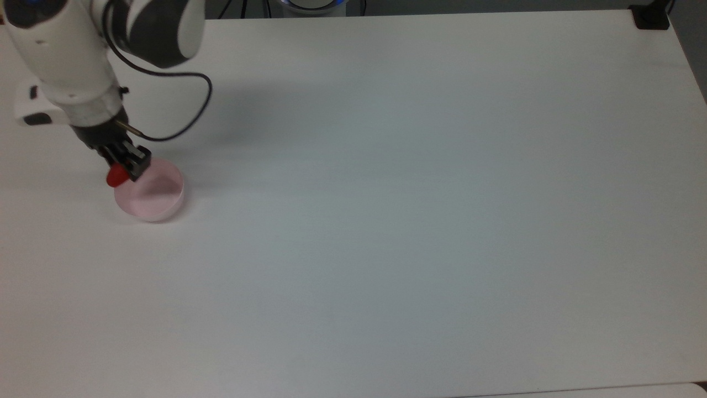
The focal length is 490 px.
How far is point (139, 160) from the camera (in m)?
0.730
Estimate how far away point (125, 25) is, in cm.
57.9
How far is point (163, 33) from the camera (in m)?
0.577
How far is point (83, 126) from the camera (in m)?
0.663
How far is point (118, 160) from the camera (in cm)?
75.2
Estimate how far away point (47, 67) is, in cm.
55.0
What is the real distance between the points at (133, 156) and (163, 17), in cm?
25.2
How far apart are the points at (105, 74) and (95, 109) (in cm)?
4.8
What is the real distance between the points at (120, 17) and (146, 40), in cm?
3.9
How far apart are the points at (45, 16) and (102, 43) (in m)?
0.116
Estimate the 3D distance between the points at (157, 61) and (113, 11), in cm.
7.0
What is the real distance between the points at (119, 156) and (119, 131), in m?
0.065
